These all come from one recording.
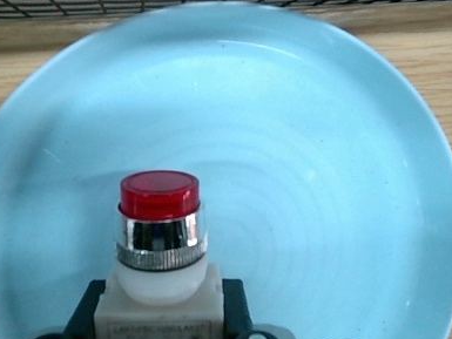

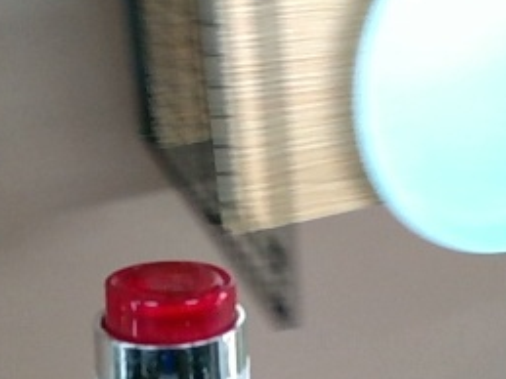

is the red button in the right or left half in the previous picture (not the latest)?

Left.

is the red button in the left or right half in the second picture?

Left.

